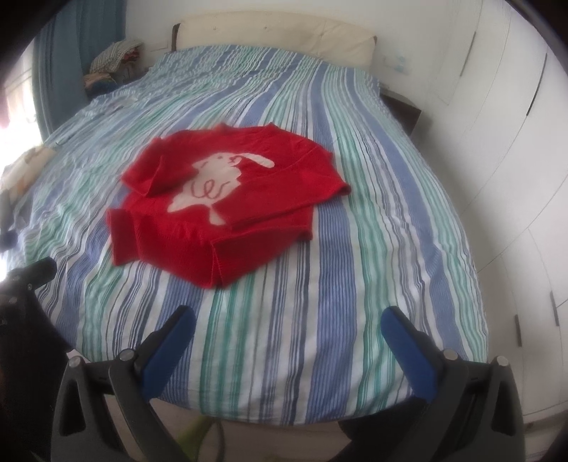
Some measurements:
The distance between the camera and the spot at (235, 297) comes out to 257 millimetres.
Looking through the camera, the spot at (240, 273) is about 264 millimetres away.
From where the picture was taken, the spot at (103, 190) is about 334 millimetres away.
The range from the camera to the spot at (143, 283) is 247 millimetres.
